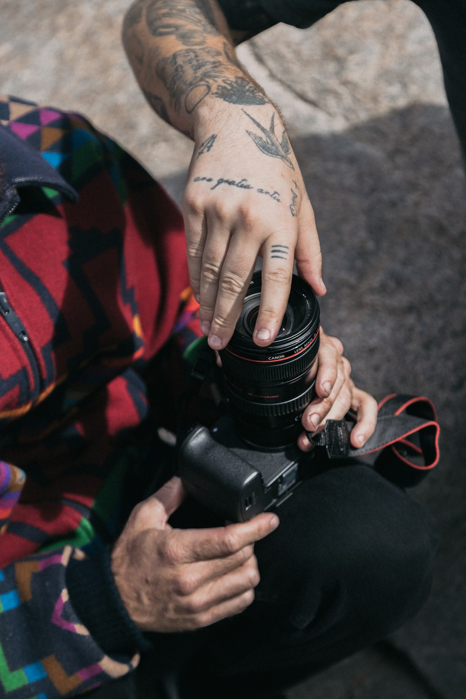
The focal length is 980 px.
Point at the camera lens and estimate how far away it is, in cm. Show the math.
Pixel: (271, 368)
Edges: (259, 447), (294, 275)
Span in pixels = sqrt((294 - 259)^2 + (447 - 275)^2) = 176 px
True span: about 13.8 cm
Depth = focal length * true span / span in pixels = 980 * 13.8 / 176 = 76.8 cm
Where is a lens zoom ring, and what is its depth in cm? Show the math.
Pixel: (268, 367)
Edges: (224, 369), (310, 365)
Span in pixels = sqrt((310 - 224)^2 + (369 - 365)^2) = 86 px
True span: about 6.6 cm
Depth = focal length * true span / span in pixels = 980 * 6.6 / 86 = 75.2 cm
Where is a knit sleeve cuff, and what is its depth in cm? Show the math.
Pixel: (103, 605)
Edges: (75, 558), (128, 654)
Span in pixels = sqrt((128 - 75)^2 + (654 - 558)^2) = 110 px
True span: about 9.1 cm
Depth = focal length * true span / span in pixels = 980 * 9.1 / 110 = 81.1 cm
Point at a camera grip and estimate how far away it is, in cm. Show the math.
Pixel: (219, 476)
Edges: (183, 441), (257, 514)
Span in pixels = sqrt((257 - 183)^2 + (514 - 441)^2) = 104 px
True span: about 8.5 cm
Depth = focal length * true span / span in pixels = 980 * 8.5 / 104 = 80.1 cm
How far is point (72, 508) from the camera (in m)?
0.867
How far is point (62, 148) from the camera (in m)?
0.877
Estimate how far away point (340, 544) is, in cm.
85.5
